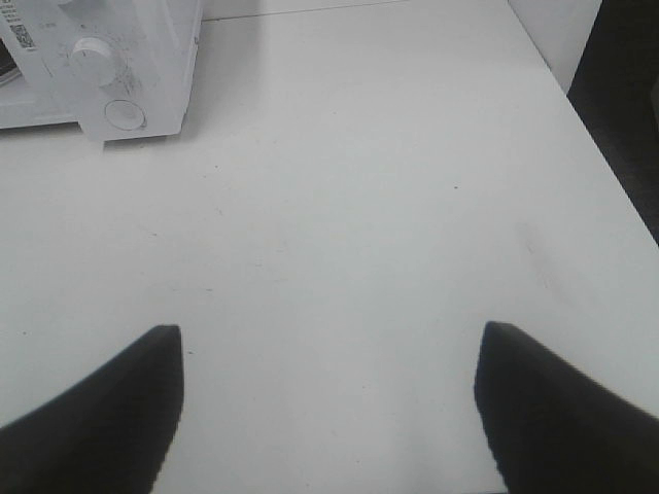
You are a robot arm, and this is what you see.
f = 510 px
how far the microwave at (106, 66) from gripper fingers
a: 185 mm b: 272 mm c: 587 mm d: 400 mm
d: 400 mm

